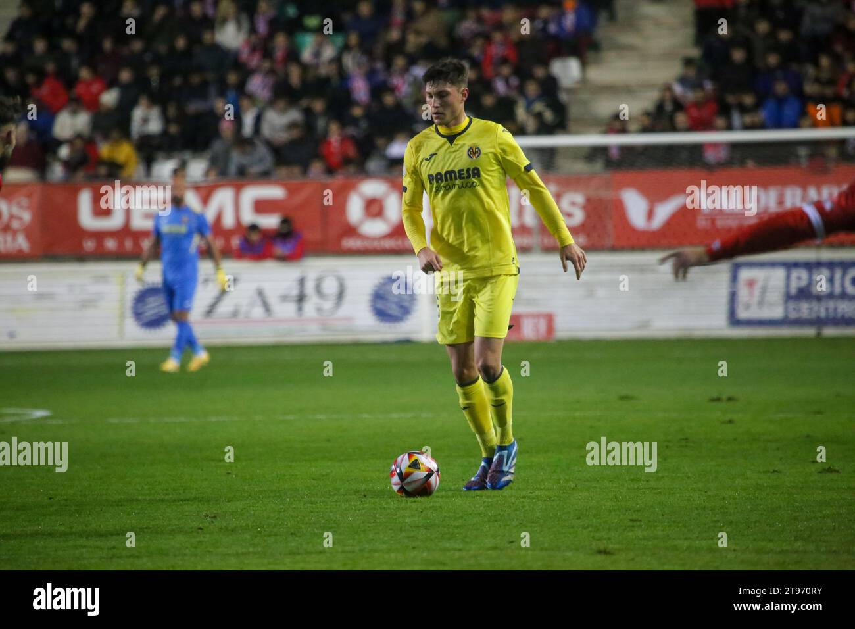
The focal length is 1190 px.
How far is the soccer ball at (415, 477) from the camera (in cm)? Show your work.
Edge pixels: (389, 474), (439, 474)
Real size: about 29.5 cm
Apparent size = 439 - 389 = 50 px
Depth = focal length * real size / apparent size = 1190 * 29.5 / 50 = 702.1 cm
